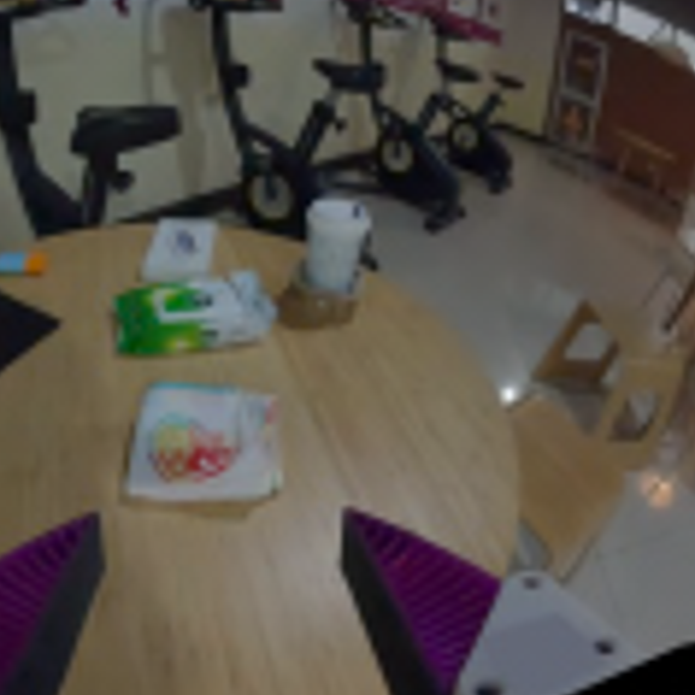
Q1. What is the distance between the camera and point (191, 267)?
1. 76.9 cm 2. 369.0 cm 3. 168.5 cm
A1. 1

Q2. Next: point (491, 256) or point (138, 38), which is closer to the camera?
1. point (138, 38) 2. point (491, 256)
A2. 1

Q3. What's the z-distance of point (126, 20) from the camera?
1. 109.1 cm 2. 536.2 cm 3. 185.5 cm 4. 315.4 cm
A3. 3

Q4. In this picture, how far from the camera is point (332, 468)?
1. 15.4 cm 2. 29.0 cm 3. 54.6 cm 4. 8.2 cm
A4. 3

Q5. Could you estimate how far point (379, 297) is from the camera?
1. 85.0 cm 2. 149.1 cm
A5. 1

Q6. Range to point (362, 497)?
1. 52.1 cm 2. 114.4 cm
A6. 1

